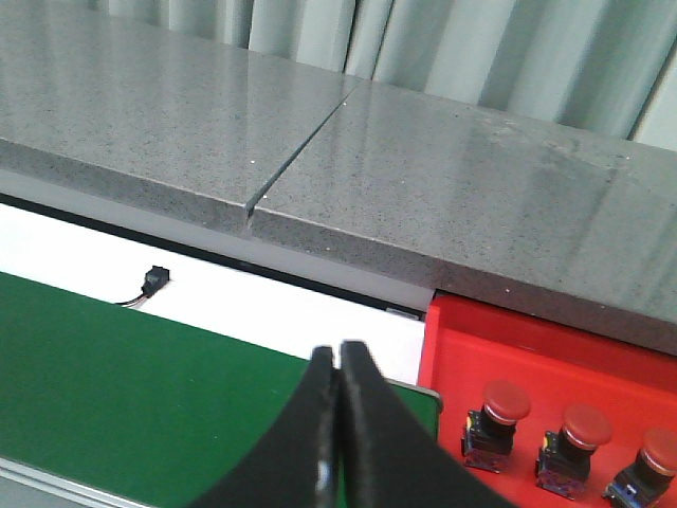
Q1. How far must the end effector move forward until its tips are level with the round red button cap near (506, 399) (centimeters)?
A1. 25.0 cm

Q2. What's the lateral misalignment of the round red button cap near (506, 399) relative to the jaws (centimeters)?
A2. 13.1 cm right

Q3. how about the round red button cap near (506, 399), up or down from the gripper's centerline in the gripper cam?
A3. Down

